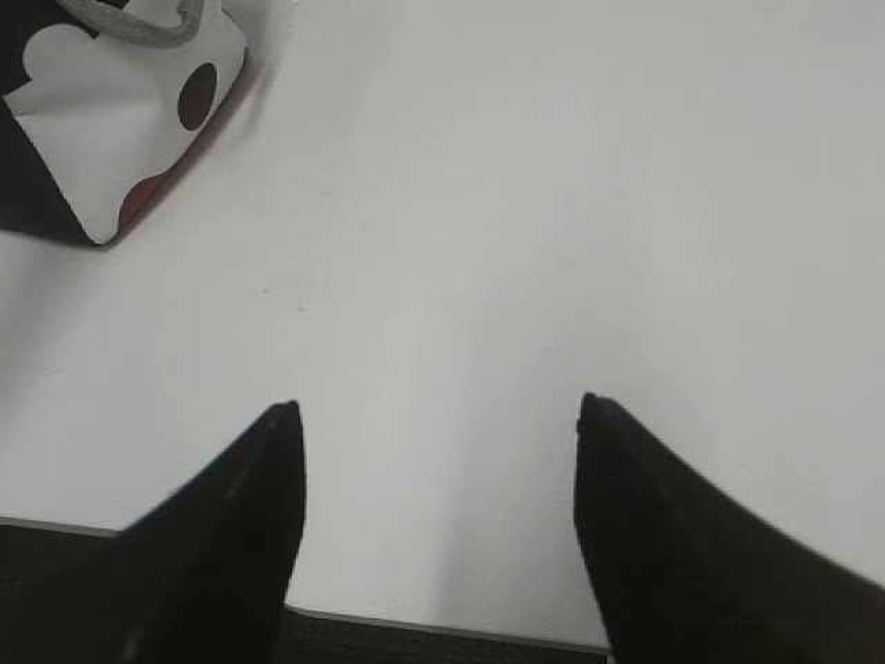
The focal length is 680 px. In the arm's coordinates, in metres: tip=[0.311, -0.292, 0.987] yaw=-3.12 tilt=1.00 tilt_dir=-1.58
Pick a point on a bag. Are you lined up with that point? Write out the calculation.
Bag: at (112, 83)
Going straight down, the gripper lands at: (410, 631)
Offset right in the picture: about -0.177 m
Offset up in the picture: about 0.284 m
Picture right, in the arm's axes = (cos(yaw), sin(yaw)) = (cos(-3.12), sin(-3.12)) = (-1.000, -0.022)
Picture up, in the arm's axes = (-sin(yaw), cos(yaw)) = (0.022, -1.000)
Move = offset right * picture right + offset up * picture up = -0.177 * (-1.000, -0.022) + 0.284 * (0.022, -1.000) = (0.183, -0.280) m
New position = tip + move = (0.311, -0.292) + (0.183, -0.280) = (0.494, -0.572) m
Distance to move = sqrt(0.183^2 + (-0.280)^2) = 0.334 m
Lined up (within 0.02 m)? 0.334 >= 0.02, so no
